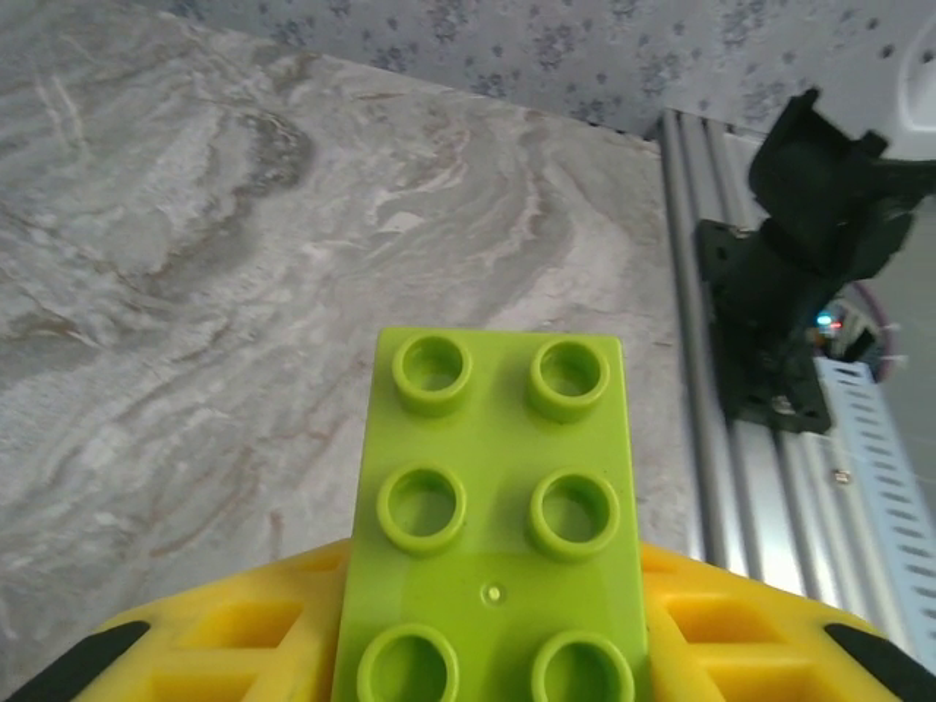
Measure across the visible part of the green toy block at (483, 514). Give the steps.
Physical span: about 3.1 cm
Edge pixels: (356, 514), (635, 514)
Apparent span = 635 - 356 = 279 px
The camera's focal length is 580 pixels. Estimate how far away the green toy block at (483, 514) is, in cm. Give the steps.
Depth = focal length * physical span / apparent span = 580 * 3.1 / 279 = 6.4 cm
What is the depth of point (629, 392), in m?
0.348
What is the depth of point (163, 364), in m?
0.300
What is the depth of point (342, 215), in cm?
40.6
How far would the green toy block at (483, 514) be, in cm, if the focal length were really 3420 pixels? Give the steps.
Depth = focal length * physical span / apparent span = 3420 * 3.1 / 279 = 38.0 cm
